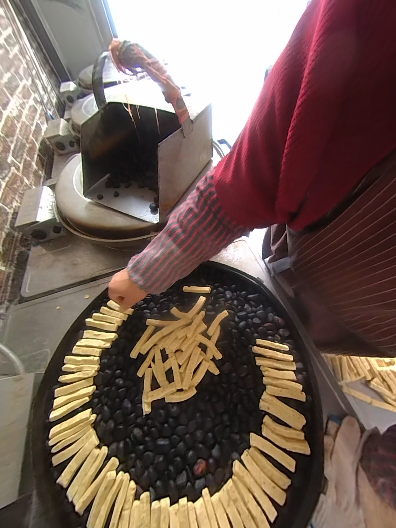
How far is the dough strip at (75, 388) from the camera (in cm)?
38.2
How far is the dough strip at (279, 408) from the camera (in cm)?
33.6
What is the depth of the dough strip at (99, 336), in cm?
43.2
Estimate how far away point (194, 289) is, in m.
0.47
